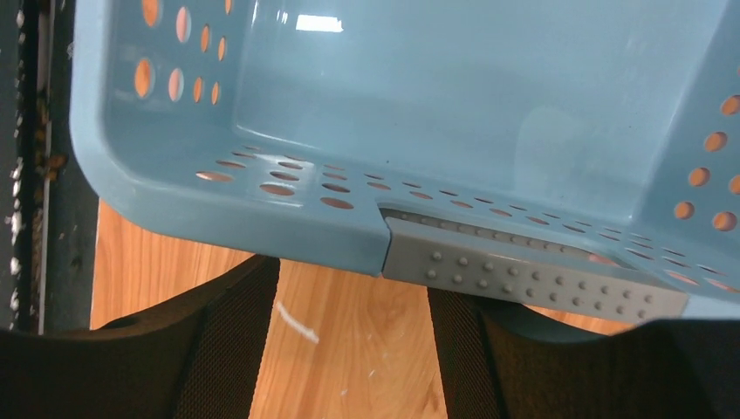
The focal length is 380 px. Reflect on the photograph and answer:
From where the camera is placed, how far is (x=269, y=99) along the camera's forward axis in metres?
0.172

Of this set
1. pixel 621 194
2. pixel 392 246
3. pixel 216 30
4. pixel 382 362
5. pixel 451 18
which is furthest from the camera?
pixel 382 362

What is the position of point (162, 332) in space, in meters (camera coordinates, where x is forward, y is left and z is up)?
(0.068, 0.037, -0.023)

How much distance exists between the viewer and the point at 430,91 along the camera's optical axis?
6.80 inches

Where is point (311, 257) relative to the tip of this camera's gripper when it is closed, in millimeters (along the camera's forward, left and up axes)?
(-66, 6, 9)

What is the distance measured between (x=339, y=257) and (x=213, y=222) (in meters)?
0.028

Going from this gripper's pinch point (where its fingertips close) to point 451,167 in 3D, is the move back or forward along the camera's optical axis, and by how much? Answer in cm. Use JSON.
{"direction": "forward", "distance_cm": 3.2}

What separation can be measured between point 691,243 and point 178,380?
20.1 cm

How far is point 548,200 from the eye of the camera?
186 millimetres

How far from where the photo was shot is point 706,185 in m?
0.162

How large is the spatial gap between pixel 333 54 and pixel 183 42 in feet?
0.230

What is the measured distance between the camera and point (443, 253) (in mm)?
84

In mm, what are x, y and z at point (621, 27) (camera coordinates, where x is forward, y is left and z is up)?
(169, -116, 82)

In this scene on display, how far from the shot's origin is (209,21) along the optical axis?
132 millimetres

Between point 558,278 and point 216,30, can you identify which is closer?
point 558,278

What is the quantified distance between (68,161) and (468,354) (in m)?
0.215

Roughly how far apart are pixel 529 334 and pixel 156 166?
0.086 metres

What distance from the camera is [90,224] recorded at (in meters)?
0.197

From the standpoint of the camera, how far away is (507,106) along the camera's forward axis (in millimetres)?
175

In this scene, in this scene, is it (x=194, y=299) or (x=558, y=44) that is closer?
(x=194, y=299)

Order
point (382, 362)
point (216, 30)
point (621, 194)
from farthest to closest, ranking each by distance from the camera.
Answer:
1. point (382, 362)
2. point (621, 194)
3. point (216, 30)

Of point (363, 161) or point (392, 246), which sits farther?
point (363, 161)

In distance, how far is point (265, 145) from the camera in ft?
0.535

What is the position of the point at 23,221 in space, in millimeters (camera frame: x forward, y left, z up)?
(190, 175, -7)

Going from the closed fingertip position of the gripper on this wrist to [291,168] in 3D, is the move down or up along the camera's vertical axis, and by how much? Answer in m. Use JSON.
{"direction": "up", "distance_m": 0.033}

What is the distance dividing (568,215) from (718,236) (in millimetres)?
56

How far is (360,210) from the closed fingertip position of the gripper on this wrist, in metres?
0.059
